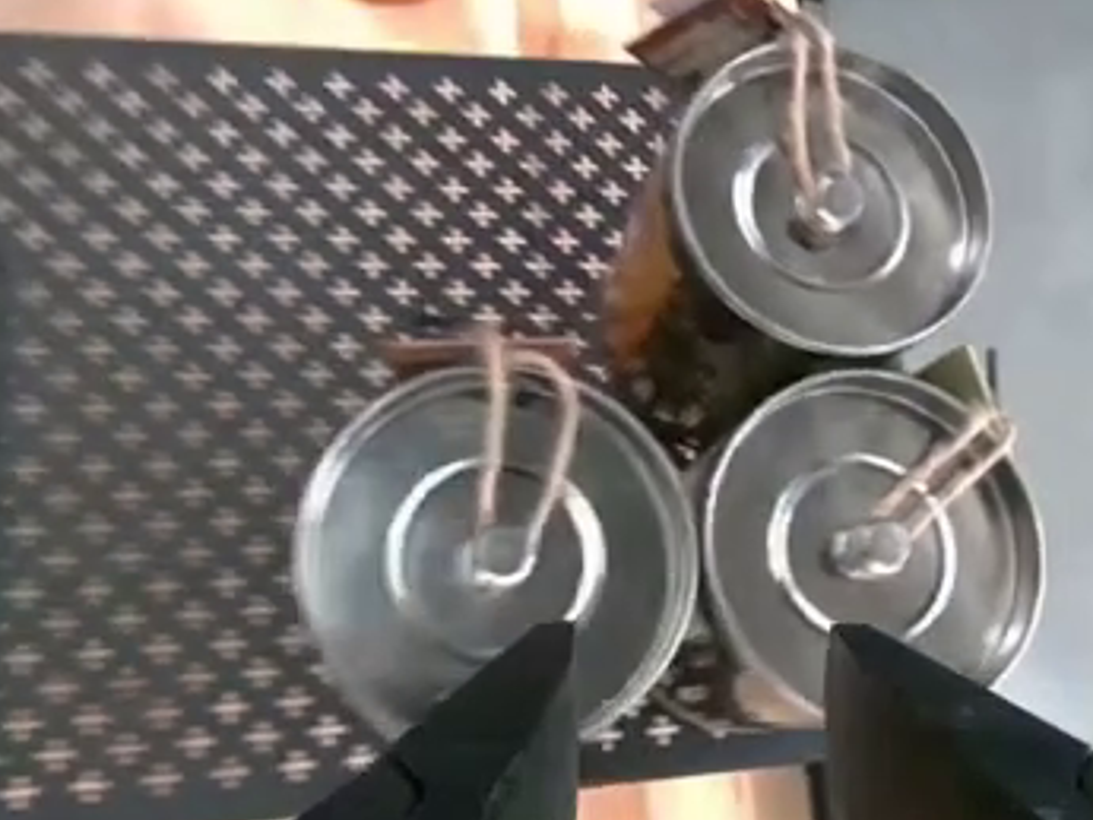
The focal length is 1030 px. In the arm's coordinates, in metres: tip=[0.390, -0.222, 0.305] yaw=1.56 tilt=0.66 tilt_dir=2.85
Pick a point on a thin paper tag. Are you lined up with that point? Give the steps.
Thin paper tag: at (723, 20)
Spot straight below the gripper: (521, 730)
Gap right in the image ~ 0.032 m
Gap up in the image ~ 0.158 m
Image right, in the arm's axes = (cos(yaw), sin(yaw)) = (cos(1.56), sin(1.56)) = (0.011, 1.000)
Image up, in the arm's axes = (-sin(yaw), cos(yaw)) = (-1.000, 0.011)
Move = gap right * image right + gap up * image up = 0.032 * (0.011, 1.000) + 0.158 * (-1.000, 0.011) = (-0.158, 0.034) m
Goal = tip + move = (0.390, -0.222) + (-0.158, 0.034) = (0.232, -0.188) m
Distance to move = sqrt((-0.158)**2 + 0.034**2) = 0.162 m
Lined up (within 0.02 m)? 0.162 >= 0.02, so no
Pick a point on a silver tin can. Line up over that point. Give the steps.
Silver tin can: at (803, 470)
Spot straight below the gripper: (521, 730)
Gap right in the image ~ 0.044 m
Gap up in the image ~ 0.048 m
Image right, in the arm's axes = (cos(yaw), sin(yaw)) = (cos(1.56), sin(1.56)) = (0.011, 1.000)
Image up, in the arm's axes = (-sin(yaw), cos(yaw)) = (-1.000, 0.011)
Move = gap right * image right + gap up * image up = 0.044 * (0.011, 1.000) + 0.048 * (-1.000, 0.011) = (-0.048, 0.045) m
Goal = tip + move = (0.390, -0.222) + (-0.048, 0.045) = (0.342, -0.177) m
Distance to move = sqrt((-0.048)**2 + 0.045**2) = 0.066 m
Lined up to begin with (within 0.02 m)? 0.066 >= 0.02, so no
